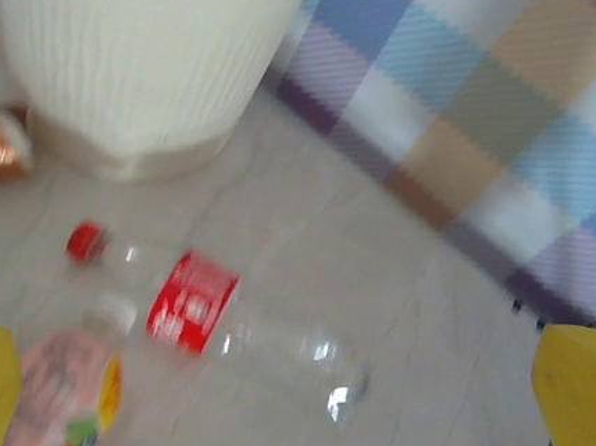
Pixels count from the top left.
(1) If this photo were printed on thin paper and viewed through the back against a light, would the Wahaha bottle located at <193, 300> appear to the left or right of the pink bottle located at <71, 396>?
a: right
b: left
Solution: b
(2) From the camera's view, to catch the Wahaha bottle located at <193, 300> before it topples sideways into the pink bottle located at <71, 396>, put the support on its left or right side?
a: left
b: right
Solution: a
